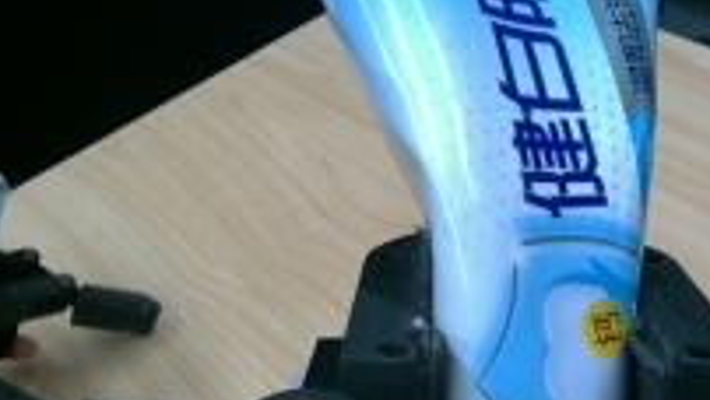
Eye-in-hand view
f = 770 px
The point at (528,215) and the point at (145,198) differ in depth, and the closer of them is the point at (528,215).
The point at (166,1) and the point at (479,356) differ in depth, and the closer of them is the point at (479,356).
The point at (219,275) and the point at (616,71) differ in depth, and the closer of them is the point at (616,71).
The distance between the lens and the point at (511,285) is 8.2 cm.
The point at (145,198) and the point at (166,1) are 29.4 cm apart.
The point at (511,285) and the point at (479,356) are 0.8 cm apart.
